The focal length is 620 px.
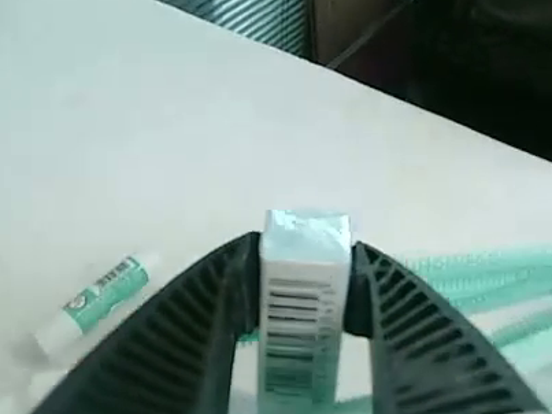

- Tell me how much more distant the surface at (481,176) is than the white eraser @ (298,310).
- around 33.5 cm
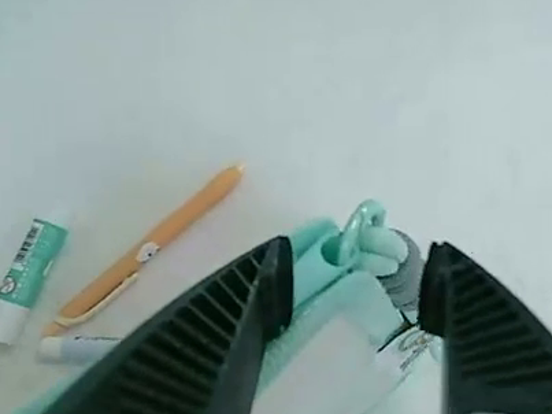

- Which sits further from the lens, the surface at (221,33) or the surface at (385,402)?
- the surface at (221,33)
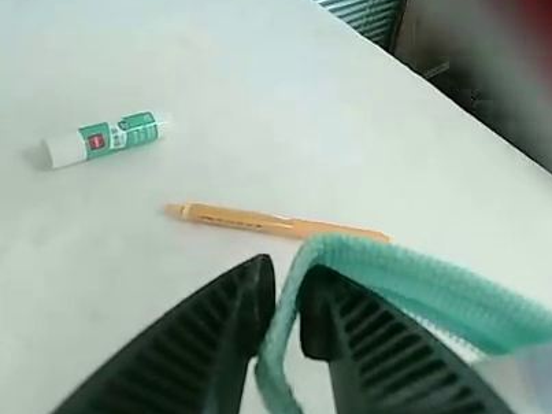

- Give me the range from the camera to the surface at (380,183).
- around 32.5 cm
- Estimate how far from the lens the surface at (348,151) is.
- around 33.1 cm
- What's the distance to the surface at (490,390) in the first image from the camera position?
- around 8.7 cm
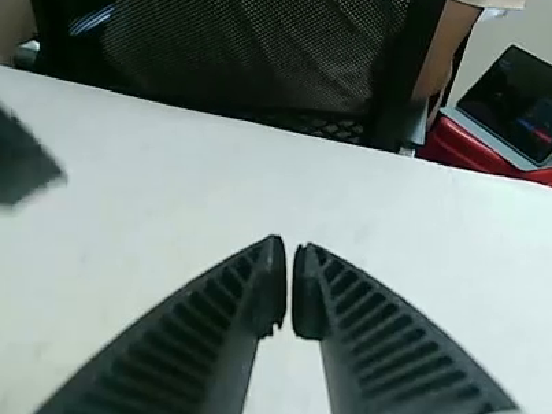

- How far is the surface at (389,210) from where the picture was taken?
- around 44.1 cm
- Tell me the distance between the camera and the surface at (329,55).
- around 64.3 cm
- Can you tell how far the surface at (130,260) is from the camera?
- around 34.9 cm
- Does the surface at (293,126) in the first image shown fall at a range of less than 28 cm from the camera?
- no
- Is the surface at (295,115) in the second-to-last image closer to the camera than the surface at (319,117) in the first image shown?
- yes
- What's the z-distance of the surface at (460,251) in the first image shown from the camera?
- around 41.5 cm
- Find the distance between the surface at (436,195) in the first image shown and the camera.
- around 45.0 cm
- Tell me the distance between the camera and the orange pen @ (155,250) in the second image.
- around 36.0 cm
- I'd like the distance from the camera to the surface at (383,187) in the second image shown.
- around 35.2 cm
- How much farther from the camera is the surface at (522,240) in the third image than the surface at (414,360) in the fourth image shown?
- 23.2 cm
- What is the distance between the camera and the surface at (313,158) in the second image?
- around 36.6 cm
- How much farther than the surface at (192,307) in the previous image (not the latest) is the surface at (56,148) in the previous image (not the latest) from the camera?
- around 17.9 cm
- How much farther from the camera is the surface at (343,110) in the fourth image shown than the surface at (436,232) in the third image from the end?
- 35.4 cm
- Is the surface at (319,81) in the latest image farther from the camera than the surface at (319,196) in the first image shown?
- yes
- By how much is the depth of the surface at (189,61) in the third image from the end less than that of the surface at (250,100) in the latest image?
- 30.7 cm
